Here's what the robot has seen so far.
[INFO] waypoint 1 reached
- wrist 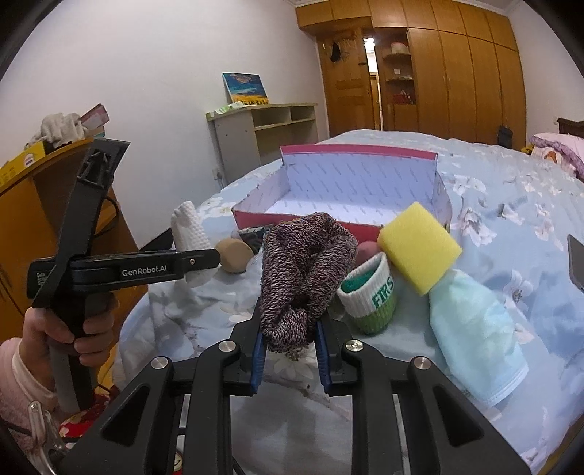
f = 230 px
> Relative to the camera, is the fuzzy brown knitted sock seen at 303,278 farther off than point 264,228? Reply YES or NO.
NO
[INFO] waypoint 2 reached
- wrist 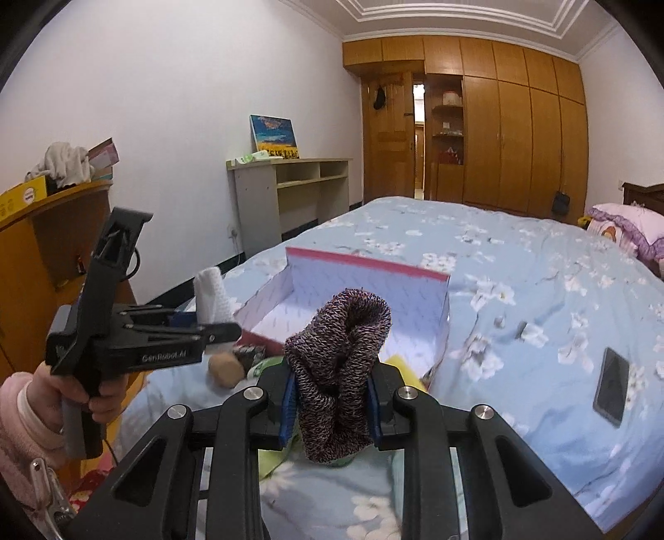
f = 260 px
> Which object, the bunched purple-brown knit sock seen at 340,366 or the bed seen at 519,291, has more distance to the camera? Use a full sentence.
Looking at the bunched purple-brown knit sock seen at 340,366 and the bed seen at 519,291, the one further back is the bed.
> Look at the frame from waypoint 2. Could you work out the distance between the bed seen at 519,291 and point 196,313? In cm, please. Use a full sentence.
In the real scene, the bed seen at 519,291 and point 196,313 are separated by 57.0 centimetres, point to point.
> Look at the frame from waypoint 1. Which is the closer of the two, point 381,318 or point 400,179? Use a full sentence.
Weighing point 381,318 against point 400,179 for camera distance, the nearer is point 381,318.
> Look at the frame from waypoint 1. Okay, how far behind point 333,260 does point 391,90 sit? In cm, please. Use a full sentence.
The depth offset of point 391,90 relative to point 333,260 is 232.9 centimetres.
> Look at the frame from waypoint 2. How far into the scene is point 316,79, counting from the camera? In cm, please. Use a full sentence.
Relative to the camera, point 316,79 sits at a depth of 207.7 centimetres.
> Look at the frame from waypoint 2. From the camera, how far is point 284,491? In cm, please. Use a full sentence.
Point 284,491 lies at roughly 16.9 centimetres from the camera.
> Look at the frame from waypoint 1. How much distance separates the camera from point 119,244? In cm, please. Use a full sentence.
From where the picture was taken, point 119,244 is about 96.7 centimetres away.
